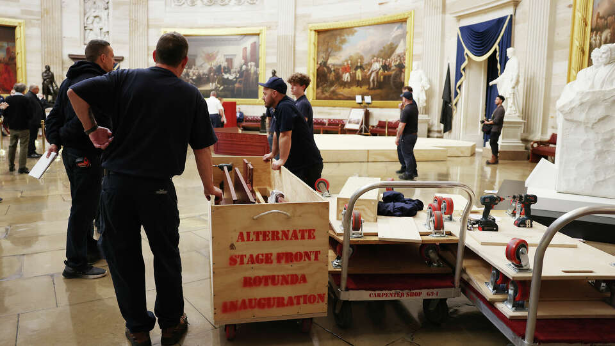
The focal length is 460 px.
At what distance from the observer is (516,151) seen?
1277cm

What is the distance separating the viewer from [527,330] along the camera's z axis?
8.05 feet

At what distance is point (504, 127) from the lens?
12.8 metres

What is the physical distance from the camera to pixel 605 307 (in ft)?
9.07

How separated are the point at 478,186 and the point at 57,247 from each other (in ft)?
22.4

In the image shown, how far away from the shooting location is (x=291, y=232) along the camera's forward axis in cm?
276

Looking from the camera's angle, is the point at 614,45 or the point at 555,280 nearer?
the point at 555,280

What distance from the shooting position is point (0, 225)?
5492 millimetres

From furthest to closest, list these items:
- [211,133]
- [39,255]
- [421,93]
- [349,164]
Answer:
[421,93] → [349,164] → [39,255] → [211,133]

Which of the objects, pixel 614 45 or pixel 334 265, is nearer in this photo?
pixel 334 265

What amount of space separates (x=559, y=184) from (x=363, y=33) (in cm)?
1503

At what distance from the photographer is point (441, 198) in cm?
375

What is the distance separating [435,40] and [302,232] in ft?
52.2

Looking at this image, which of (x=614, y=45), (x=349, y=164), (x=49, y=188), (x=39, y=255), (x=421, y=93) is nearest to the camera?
(x=39, y=255)

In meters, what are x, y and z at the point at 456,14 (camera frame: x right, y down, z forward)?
(5.20, -5.53, 16.17)

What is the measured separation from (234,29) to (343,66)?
5832 millimetres

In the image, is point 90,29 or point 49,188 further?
point 90,29

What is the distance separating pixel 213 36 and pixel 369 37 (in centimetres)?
784

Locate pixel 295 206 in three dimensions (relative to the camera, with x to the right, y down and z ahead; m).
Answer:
(-0.07, 0.20, 2.74)

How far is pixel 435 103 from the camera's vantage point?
17.2 m

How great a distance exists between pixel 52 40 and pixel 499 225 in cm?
2285

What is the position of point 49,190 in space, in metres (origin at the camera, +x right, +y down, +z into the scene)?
(-4.30, 0.29, 7.71)

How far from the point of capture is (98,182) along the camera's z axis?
3.84 metres
